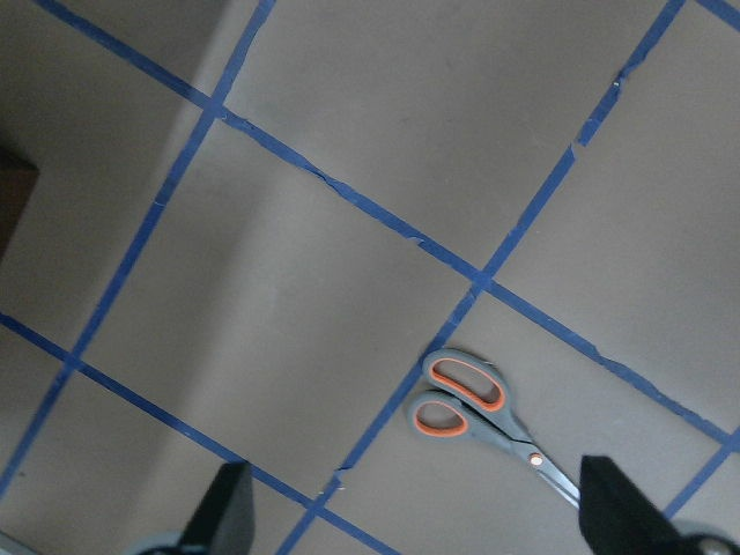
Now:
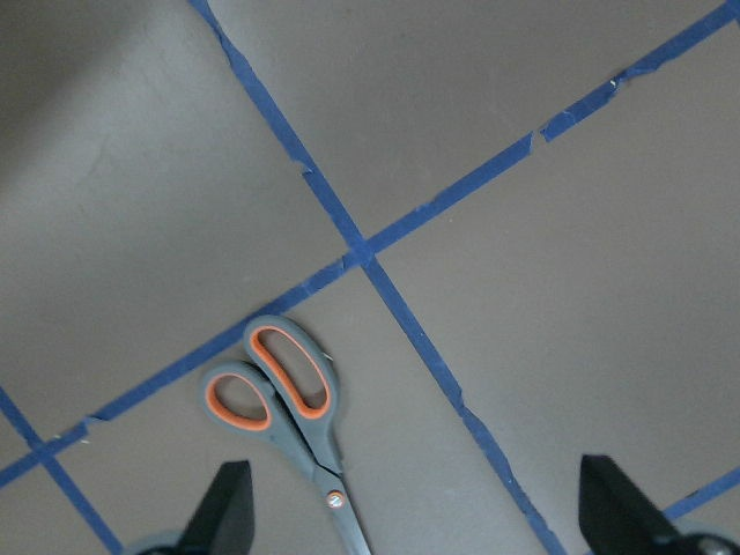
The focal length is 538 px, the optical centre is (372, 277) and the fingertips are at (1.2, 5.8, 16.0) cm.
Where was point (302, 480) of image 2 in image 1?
[505, 455]
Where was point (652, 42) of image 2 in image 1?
[633, 42]
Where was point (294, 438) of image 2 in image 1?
[488, 429]
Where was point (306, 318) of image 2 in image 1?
[462, 342]
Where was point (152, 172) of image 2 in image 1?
[315, 287]
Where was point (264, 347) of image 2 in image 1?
[440, 374]
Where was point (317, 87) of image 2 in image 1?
[404, 181]
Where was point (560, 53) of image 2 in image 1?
[568, 81]
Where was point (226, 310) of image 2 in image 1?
[403, 359]
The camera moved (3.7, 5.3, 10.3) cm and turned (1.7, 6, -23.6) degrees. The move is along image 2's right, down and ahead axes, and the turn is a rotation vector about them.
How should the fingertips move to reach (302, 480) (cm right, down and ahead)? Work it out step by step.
In image 1: (505, 455)
Lens distortion: small
Corrected for the turn = (505, 455) rotated by (-1.7, -6, 23.6) degrees = (364, 497)
Shift in x = 364 - 302 = 62 px
Pixels from centre = 364 - 372 = -8 px
Depth = (focal length * move right - pixels from centre * move ahead) / shift = (538 * 3.7 - (-8) * 10.3) / 62 = (1990.6 - (-82.4)) / 62 = 2073 / 62 = 33.4 cm
Right of the camera = (x - centre x) * depth / focal length = (302 - 372) * 33.4 / 538 = -4.3 cm
Down from the camera = (y - centre y) * depth / focal length = (480 - 277) * 33.4 / 538 = 12.6 cm
Offset = (right, down, depth) - fingertips = (-4.3, 12.6, 33.4) - (1.2, 5.8, 16.0) = (-5.5, 6.8, 17.4) cm
Is that point where the fingertips would close? no
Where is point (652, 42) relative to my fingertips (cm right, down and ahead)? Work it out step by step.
In image 1: (633, 42)
Lens distortion: small
Corrected for the turn = (633, 42) rotated by (-1.7, -6, 23.6) degrees = (629, 177)
Shift in y = 177 - 42 = 135 px
Pixels from centre = 177 - 277 = -100 px
Depth = (focal length * move down - pixels from centre * move ahead) / shift = (538 * 5.3 - (-100) * 10.3) / 135 = (2851.4 - (-1030)) / 135 = 3881.4 / 135 = 28.8 cm
Right of the camera = (x - centre x) * depth / focal length = (652 - 372) * 28.8 / 538 = 15.0 cm
Down from the camera = (y - centre y) * depth / focal length = (42 - 277) * 28.8 / 538 = -12.6 cm
Offset = (right, down, depth) - fingertips = (15.0, -12.6, 28.8) - (1.2, 5.8, 16.0) = (13.8, -18.4, 12.8) cm
Is that point where the fingertips would close? no
